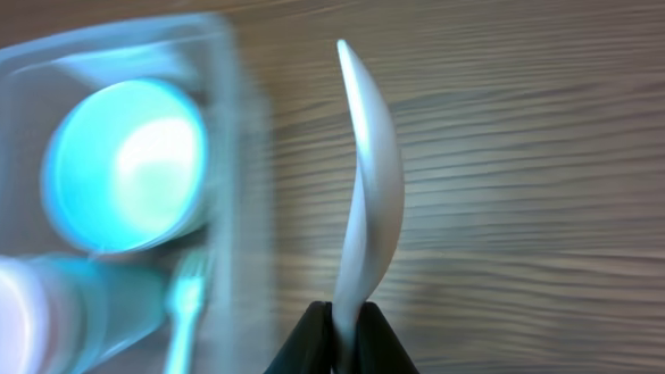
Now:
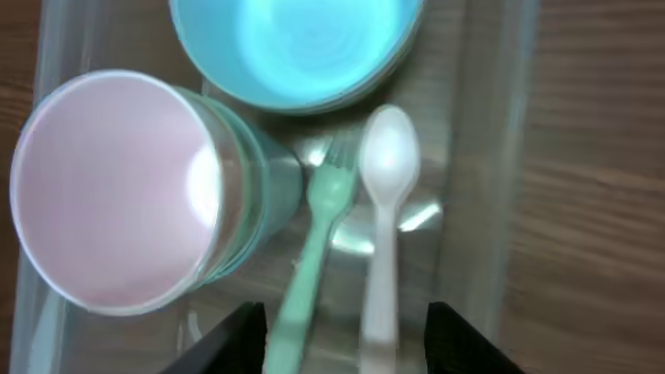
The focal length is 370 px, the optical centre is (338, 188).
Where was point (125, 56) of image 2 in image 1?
[40, 213]
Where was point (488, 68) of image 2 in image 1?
[290, 188]
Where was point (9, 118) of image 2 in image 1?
out of view
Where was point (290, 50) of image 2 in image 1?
[147, 199]
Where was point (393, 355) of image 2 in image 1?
out of view
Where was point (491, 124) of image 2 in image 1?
[298, 228]
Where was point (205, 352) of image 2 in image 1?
on the gripper
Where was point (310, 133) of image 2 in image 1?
[176, 253]
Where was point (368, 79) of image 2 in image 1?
[174, 222]
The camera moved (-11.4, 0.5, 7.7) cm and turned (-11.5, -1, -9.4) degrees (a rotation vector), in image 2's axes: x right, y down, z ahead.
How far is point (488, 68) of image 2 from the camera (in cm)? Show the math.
In image 1: (290, 188)
Lens distortion: small
Without the rotation = (290, 188) rotated by (11.5, 1, 9.4) degrees = (302, 106)
Shift in x = 302 - 488 = -186 px
Pixels from centre = 302 - 338 = -36 px
Depth = (focal length * move right - pixels from centre * move ahead) / shift = (370 * (-11.4) - (-36) * 7.7) / (-186) = (-4218 - (-277.2)) / (-186) = -3940.8 / (-186) = 21.2 cm
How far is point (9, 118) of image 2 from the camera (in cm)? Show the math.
In image 1: out of view, so can't triangulate
Estimated depth: about 27.9 cm
